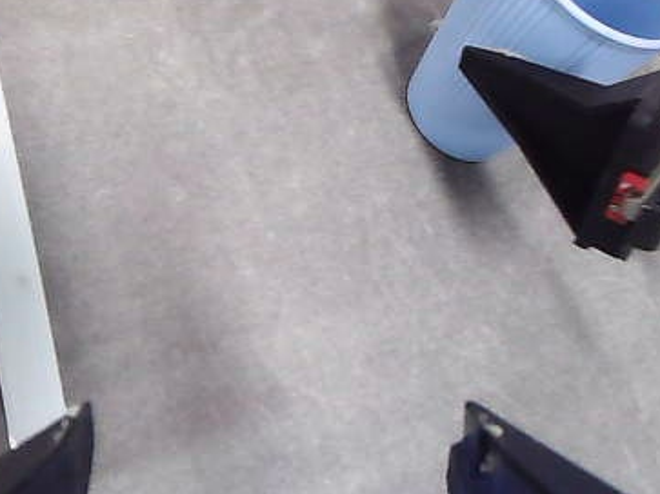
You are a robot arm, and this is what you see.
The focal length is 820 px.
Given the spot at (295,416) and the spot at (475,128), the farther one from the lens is the spot at (475,128).
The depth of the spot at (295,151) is 36 centimeters.
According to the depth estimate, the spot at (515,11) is 31 centimeters from the camera.
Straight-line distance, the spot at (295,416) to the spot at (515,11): 17 centimeters.
